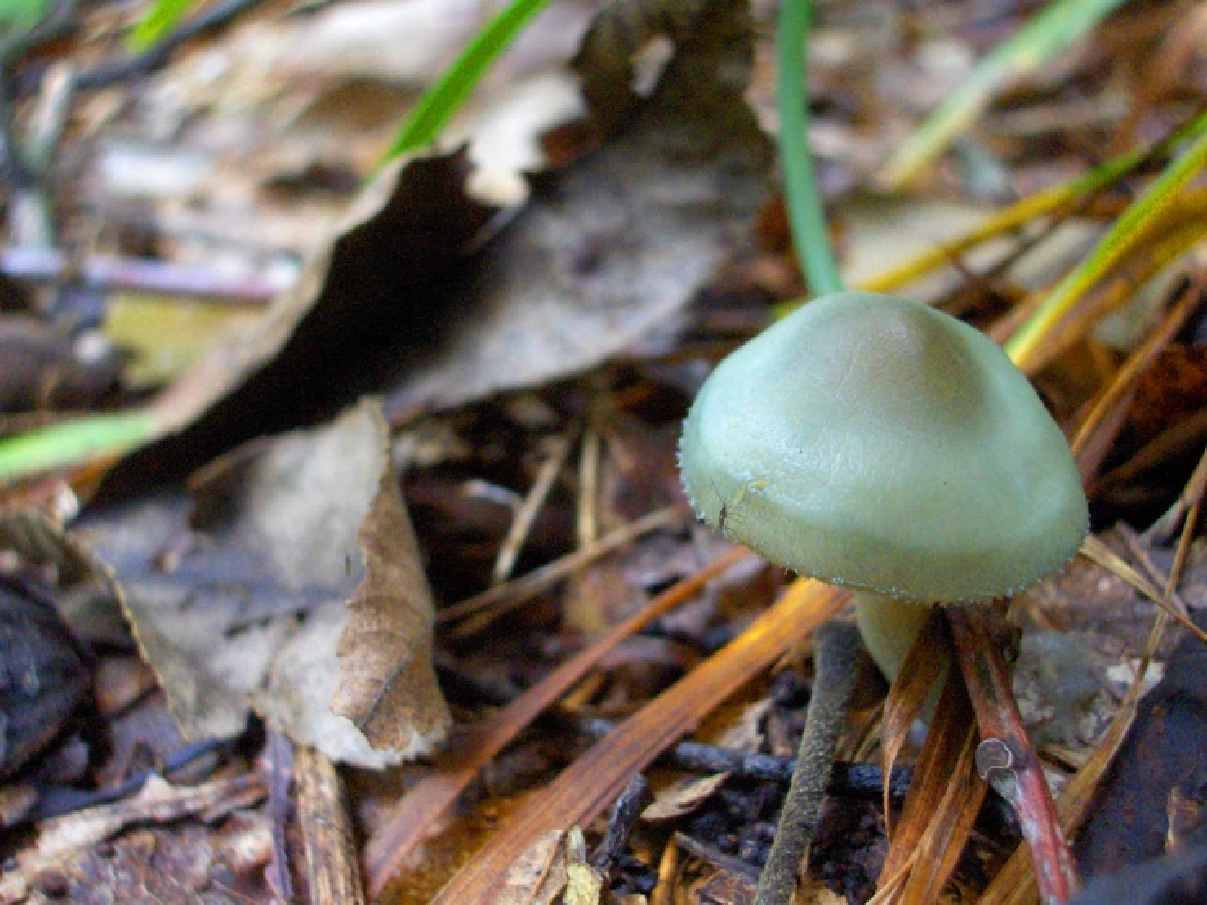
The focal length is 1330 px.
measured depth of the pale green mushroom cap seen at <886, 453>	10 cm
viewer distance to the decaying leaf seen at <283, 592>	13 cm
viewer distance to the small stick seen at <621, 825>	11 cm
